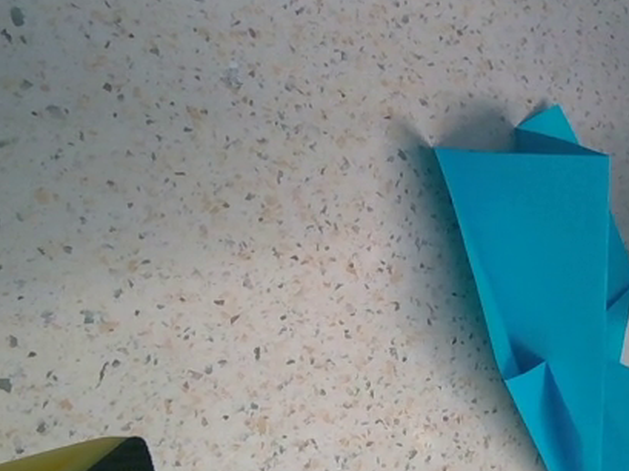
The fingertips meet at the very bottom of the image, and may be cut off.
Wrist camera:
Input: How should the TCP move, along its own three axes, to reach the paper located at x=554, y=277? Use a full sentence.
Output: In the end effector's own frame, reaching the paper located at x=554, y=277 takes a move of 2.2 inches to the right, 1.8 inches down and 5.5 inches forward.
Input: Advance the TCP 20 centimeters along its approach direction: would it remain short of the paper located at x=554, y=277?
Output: No.
